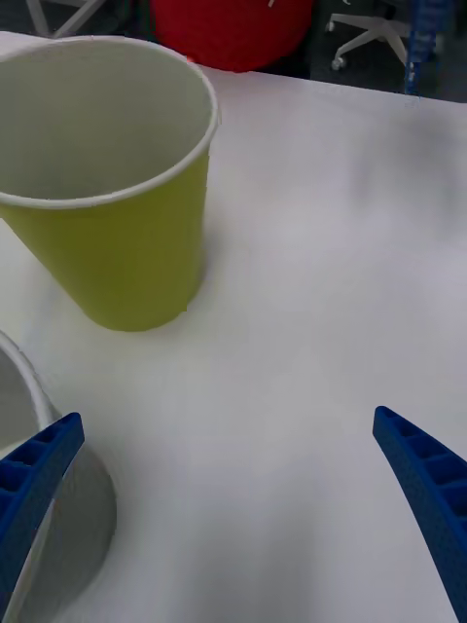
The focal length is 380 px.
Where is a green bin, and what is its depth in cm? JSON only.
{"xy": [126, 233], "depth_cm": 27.9}
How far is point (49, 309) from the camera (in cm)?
46.2
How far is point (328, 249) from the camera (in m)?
0.516
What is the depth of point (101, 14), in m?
2.227
